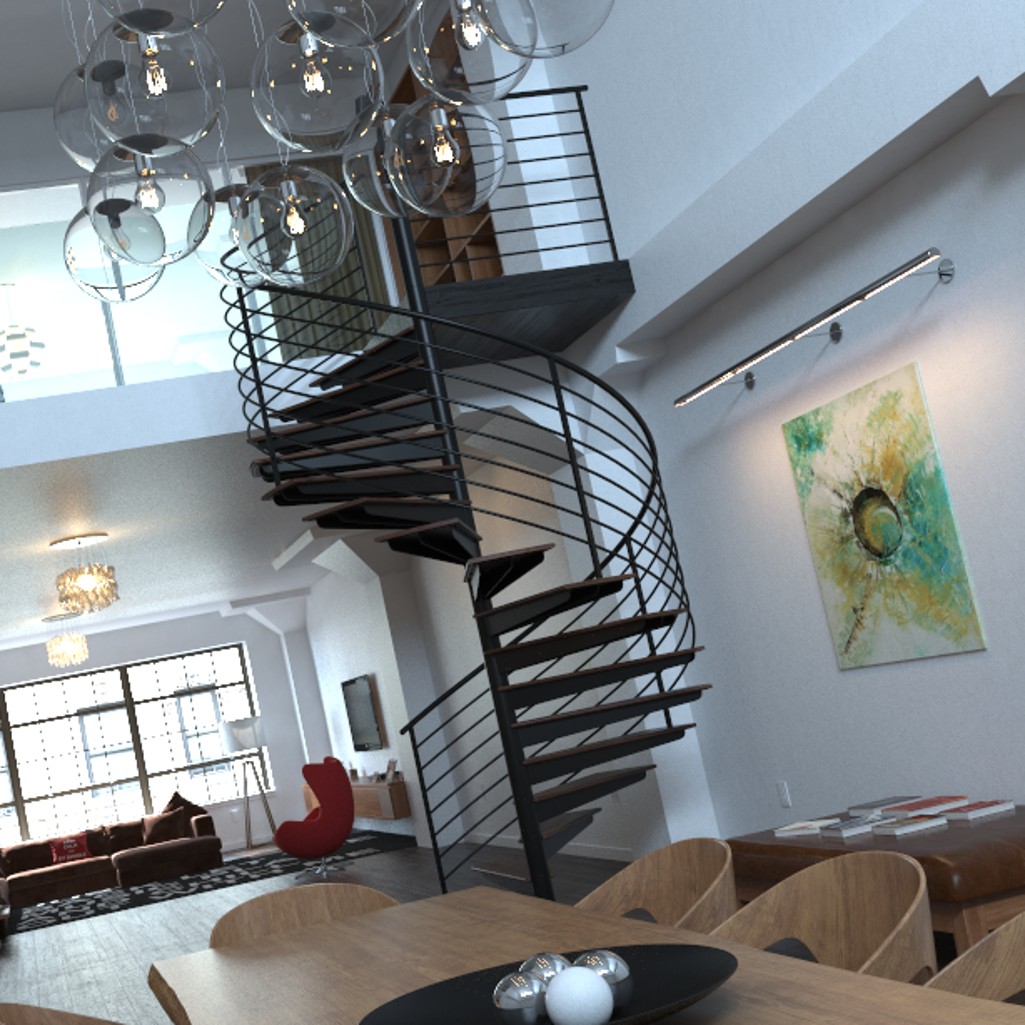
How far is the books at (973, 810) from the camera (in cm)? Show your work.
Edge pixels: (944, 817), (1014, 803)
Real size ≈ 27.6 cm
Size in pixels = sqrt((1014 - 944)^2 + (817 - 803)^2) = 71 px
Focal length ≈ 1480 px
Depth = focal length * real size / size in pixels = 1480 * 27.6 / 71 = 575.3 cm
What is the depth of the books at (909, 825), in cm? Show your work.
Edge pixels: (872, 828), (947, 825)
Real size ≈ 29.2 cm
Size in pixels = sqrt((947 - 872)^2 + (828 - 825)^2) = 75 px
Depth = focal length * real size / size in pixels = 1480 * 29.2 / 75 = 576.2 cm
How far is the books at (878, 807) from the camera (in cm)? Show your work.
Edge pixels: (847, 814), (917, 797)
Real size ≈ 31.1 cm
Size in pixels = sqrt((917 - 847)^2 + (814 - 797)^2) = 72 px
Depth = focal length * real size / size in pixels = 1480 * 31.1 / 72 = 639.3 cm
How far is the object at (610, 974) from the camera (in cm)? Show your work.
Edge pixels: (581, 953), (627, 1004)
Real size ≈ 10.7 cm
Size in pixels = sqrt((627 - 581)^2 + (1004 - 953)^2) = 69 px
Depth = focal length * real size / size in pixels = 1480 * 10.7 / 69 = 229.5 cm
